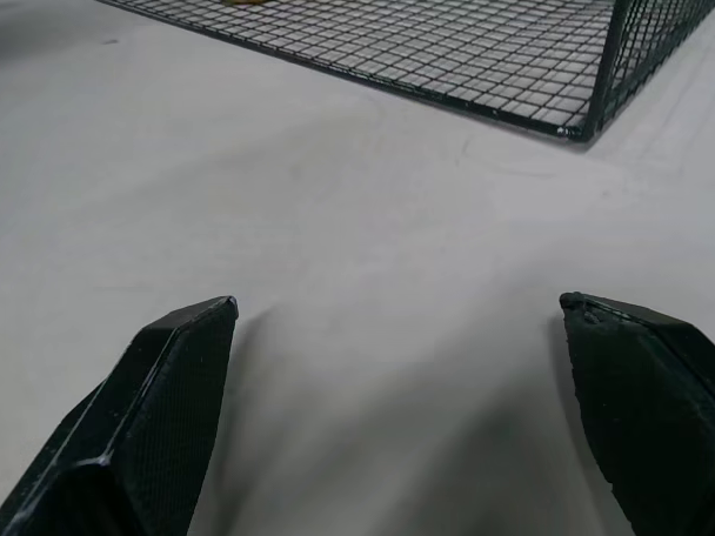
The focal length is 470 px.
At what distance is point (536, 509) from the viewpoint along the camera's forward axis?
0.08m

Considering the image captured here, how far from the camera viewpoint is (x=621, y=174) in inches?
5.96

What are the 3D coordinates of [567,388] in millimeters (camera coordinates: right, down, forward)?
(46, 26, 100)

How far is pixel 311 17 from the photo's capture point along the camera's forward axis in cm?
27.5

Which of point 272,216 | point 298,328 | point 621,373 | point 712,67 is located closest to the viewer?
point 621,373

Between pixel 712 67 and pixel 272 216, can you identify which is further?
pixel 712 67

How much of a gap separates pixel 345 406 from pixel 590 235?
0.278 feet

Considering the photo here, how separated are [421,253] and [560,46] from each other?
16.8 cm

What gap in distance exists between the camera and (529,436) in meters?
0.09

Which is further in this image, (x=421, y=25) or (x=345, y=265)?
(x=421, y=25)

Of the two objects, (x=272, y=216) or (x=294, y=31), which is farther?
(x=294, y=31)

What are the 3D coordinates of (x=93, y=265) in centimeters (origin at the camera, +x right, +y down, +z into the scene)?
(-7.6, -0.1, 13.3)

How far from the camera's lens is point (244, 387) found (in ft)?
0.34

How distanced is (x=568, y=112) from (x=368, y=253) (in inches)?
4.51

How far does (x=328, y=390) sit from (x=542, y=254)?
69 mm

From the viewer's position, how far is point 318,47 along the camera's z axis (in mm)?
239

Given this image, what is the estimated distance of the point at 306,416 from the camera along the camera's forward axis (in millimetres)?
98

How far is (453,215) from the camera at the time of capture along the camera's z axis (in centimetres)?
14.0

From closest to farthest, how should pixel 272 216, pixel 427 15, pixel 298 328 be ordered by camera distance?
1. pixel 298 328
2. pixel 272 216
3. pixel 427 15

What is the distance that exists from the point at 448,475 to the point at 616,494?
0.03 meters

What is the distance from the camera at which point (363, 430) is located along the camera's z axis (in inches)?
3.76

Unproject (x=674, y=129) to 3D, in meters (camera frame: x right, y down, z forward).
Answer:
(0.117, -0.051, 0.169)

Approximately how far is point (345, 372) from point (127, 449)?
2.13 inches
